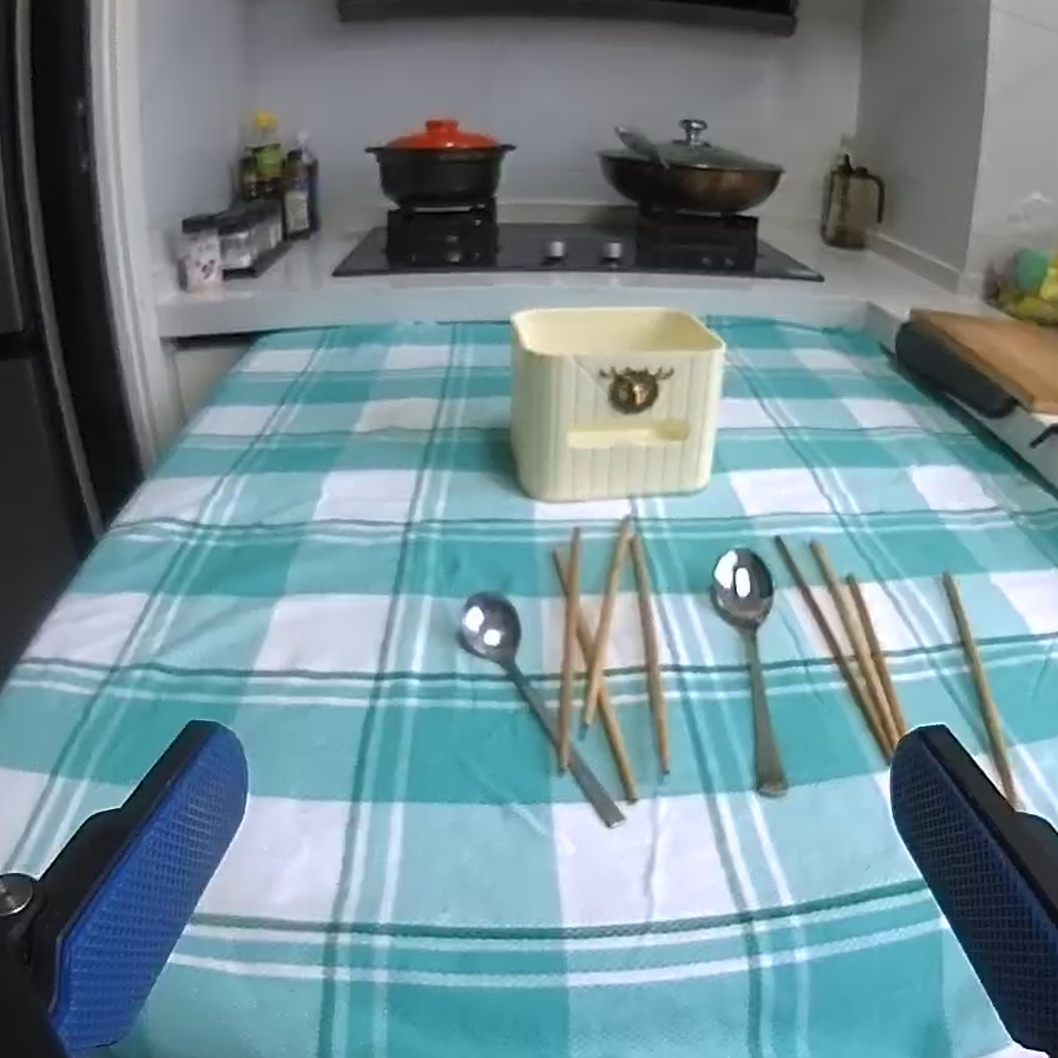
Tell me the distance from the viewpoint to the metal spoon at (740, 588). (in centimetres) 49 centimetres
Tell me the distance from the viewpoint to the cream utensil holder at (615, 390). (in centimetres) 57 centimetres
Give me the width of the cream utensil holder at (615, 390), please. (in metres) 0.16 metres
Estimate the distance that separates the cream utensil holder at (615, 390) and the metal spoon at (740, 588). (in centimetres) 18 centimetres
